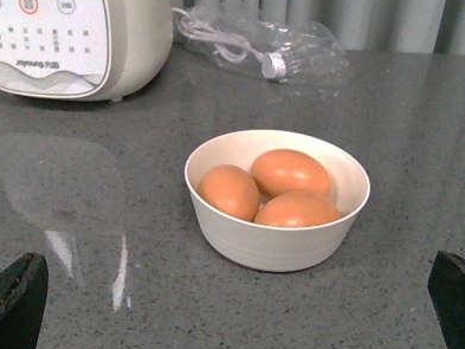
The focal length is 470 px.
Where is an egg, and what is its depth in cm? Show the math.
Position in the image: (226, 187)
Endpoints: (205, 174), (258, 206)
Apparent size = √((258 - 205)² + (206 - 174)²) = 62 px
Actual size ≈ 4.3 cm
Depth = focal length × actual size / apparent size = 470 × 4.3 / 62 = 32.6 cm
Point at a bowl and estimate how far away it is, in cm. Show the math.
Position in the image: (265, 249)
Endpoints: (192, 200), (366, 200)
Apparent size = 366 - 192 = 174 px
Actual size ≈ 10.7 cm
Depth = focal length × actual size / apparent size = 470 × 10.7 / 174 = 28.9 cm
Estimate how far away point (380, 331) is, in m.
0.257
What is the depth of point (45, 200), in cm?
36.1
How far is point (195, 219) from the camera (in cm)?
34.1
